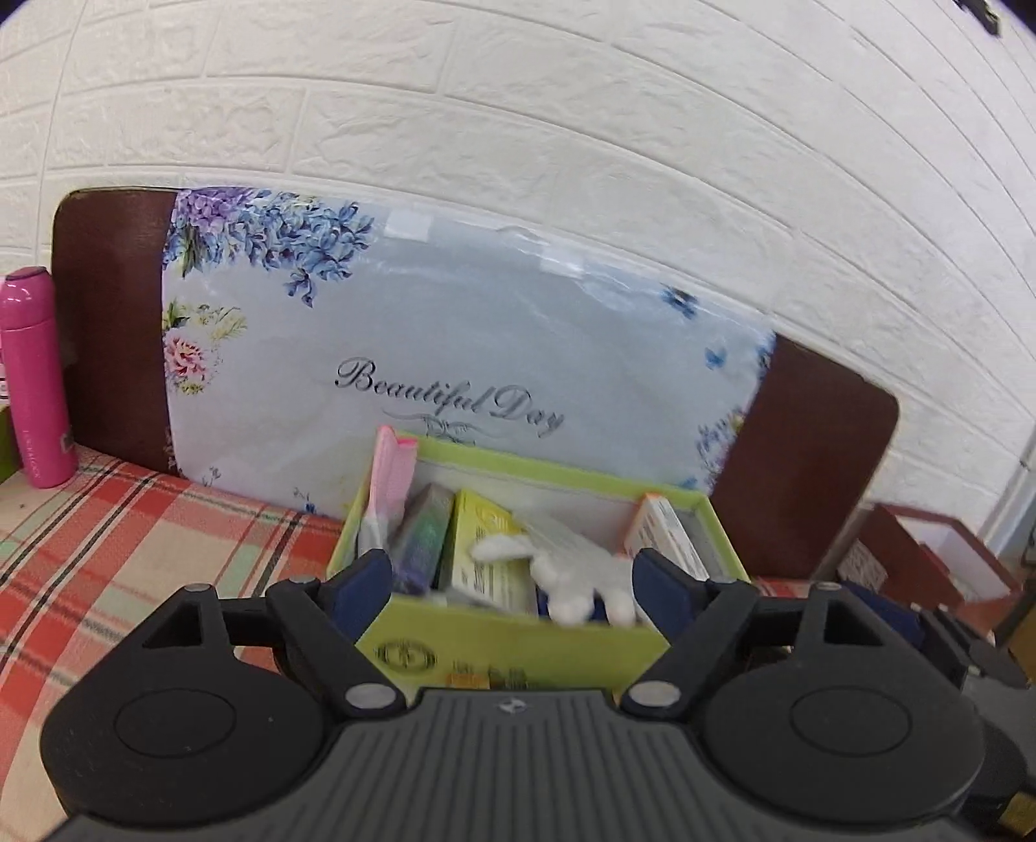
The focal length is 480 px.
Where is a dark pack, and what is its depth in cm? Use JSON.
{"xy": [425, 537], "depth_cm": 29.7}
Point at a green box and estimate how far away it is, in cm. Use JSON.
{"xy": [518, 637], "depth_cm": 24.7}
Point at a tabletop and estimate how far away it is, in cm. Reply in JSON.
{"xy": [130, 537], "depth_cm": 29.0}
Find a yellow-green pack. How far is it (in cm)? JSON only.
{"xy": [472, 523], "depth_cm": 35.1}
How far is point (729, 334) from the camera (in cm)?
34.3
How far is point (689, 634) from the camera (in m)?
0.076
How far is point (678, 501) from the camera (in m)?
0.401
